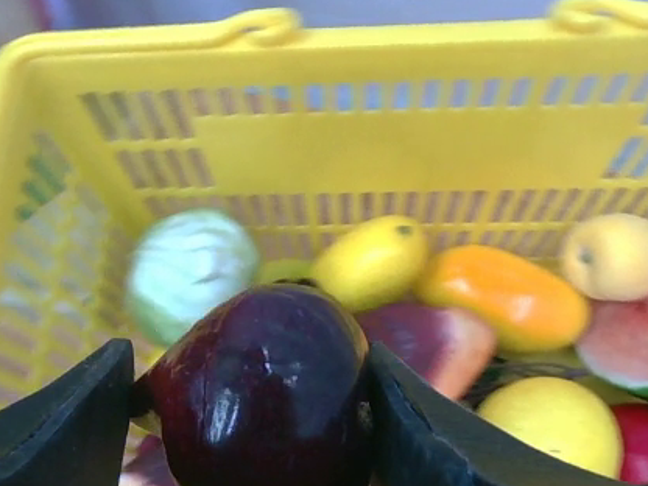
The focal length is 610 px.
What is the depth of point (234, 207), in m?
0.431
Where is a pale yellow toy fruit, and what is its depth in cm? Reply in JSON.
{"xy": [616, 257], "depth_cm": 38.7}
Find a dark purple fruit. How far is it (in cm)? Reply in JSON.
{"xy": [256, 397], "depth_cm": 10.9}
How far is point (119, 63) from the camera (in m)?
0.316
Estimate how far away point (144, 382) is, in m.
0.131
